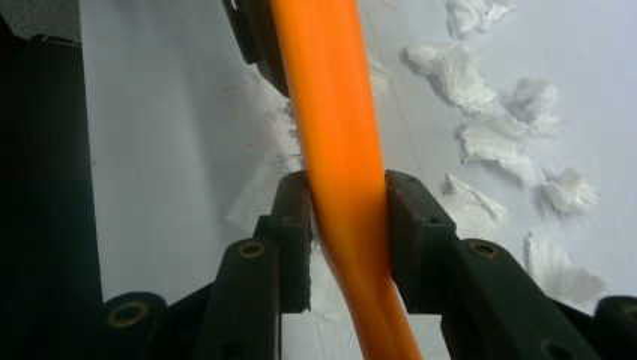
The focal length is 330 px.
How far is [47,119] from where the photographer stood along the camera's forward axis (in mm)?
194

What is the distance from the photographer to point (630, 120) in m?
0.257

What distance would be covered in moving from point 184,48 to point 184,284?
15.2cm

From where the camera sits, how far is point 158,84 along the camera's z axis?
20.9cm

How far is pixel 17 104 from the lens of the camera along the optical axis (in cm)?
19.3

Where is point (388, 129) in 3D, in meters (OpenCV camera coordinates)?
(0.048, -0.034, 0.223)

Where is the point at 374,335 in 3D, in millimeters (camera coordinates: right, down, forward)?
(16, 45, 93)

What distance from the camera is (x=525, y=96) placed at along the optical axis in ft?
0.776

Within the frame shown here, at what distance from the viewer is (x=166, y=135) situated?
200 mm

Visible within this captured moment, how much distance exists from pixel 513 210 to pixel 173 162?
222 mm

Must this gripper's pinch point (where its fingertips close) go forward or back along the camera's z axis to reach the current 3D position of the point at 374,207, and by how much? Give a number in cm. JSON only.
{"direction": "back", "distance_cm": 2.2}

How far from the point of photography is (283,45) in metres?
0.085

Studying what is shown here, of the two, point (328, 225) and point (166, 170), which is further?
point (166, 170)

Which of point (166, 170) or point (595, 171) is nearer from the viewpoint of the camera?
point (166, 170)

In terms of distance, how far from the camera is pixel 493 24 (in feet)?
0.868

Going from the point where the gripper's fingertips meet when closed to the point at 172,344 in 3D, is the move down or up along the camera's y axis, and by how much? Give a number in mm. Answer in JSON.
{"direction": "down", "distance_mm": 24}

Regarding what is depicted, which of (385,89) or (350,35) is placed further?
(385,89)

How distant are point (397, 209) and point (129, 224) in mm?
160

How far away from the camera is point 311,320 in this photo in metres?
0.182

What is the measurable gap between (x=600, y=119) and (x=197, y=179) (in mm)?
302

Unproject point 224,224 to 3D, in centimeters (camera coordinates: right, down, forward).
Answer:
(-5.4, 2.6, 19.0)

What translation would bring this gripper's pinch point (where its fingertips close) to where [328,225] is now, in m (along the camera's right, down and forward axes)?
(-0.006, 0.007, -0.020)

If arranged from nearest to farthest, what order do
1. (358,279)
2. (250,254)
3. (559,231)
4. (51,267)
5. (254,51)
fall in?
(250,254) < (358,279) < (254,51) < (51,267) < (559,231)

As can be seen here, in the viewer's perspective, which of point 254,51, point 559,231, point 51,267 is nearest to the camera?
point 254,51

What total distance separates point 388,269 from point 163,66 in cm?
19.7

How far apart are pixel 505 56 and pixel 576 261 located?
0.160 m

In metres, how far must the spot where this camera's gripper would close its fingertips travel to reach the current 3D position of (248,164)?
0.105
